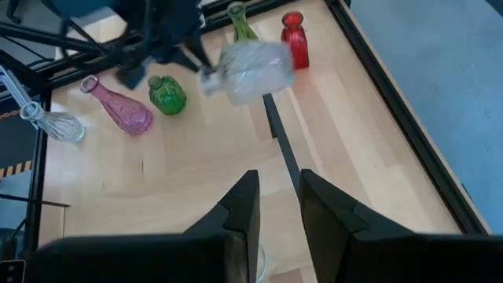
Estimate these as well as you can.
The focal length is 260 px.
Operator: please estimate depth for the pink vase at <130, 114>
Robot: around 50.4 centimetres
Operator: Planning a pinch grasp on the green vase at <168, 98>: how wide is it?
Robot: around 8.5 centimetres
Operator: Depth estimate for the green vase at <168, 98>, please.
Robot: around 51.2 centimetres
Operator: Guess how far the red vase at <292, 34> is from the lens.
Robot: around 46.8 centimetres
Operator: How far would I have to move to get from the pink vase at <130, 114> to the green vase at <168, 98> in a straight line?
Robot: around 8.1 centimetres
